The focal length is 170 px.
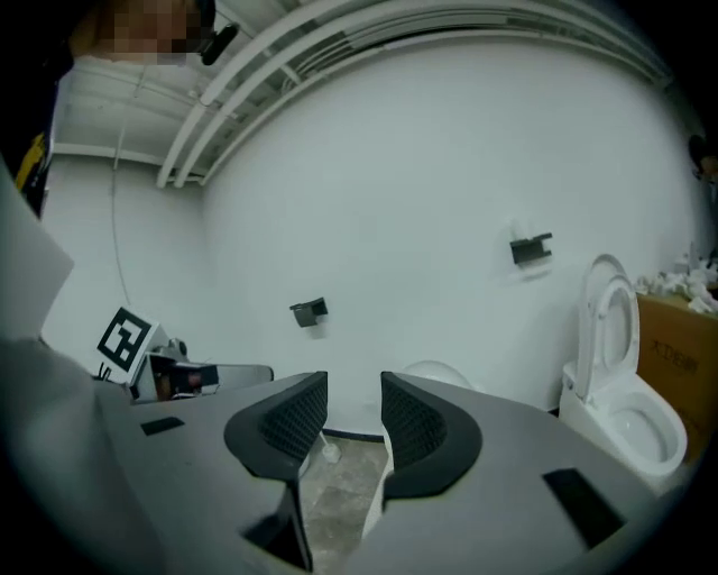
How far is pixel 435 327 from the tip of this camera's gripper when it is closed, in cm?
73.6

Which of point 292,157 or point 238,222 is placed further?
point 238,222

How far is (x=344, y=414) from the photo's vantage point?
0.99 meters

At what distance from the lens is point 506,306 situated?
2.003 feet

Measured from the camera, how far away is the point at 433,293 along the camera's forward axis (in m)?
0.72

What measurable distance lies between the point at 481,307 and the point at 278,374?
137.5 cm

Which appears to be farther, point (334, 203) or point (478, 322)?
point (334, 203)

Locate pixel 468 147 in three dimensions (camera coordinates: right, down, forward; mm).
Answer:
(503, -639, 562)

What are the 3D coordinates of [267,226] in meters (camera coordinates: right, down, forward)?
(-0.583, -0.398, 0.988)

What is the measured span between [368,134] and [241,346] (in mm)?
1775

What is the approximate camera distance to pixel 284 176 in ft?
2.95

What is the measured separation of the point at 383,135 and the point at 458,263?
72.5cm

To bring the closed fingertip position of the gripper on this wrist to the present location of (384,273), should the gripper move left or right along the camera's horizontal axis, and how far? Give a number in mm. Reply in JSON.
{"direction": "right", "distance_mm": 129}

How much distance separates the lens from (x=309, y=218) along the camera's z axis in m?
0.88

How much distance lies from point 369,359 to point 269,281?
78.7 centimetres

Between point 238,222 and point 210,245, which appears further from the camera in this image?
point 210,245

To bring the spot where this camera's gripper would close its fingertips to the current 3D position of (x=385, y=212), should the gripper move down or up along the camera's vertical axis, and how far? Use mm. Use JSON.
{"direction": "up", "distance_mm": 399}

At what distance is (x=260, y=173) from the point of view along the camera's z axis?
3.159 ft

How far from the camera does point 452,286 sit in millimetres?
687

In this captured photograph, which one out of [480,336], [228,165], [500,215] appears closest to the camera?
[500,215]

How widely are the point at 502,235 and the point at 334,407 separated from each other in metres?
1.35

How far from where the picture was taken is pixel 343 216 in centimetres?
80.8

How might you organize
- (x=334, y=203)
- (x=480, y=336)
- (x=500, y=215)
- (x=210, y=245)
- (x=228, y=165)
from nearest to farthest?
1. (x=500, y=215)
2. (x=480, y=336)
3. (x=334, y=203)
4. (x=228, y=165)
5. (x=210, y=245)

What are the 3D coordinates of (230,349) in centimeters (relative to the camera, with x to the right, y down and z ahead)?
(-122.4, 59.4, 135.9)

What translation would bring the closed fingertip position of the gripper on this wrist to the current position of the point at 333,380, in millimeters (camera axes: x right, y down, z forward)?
(-142, 515, 863)

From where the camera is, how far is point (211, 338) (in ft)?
4.86

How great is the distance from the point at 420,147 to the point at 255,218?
3.552ft
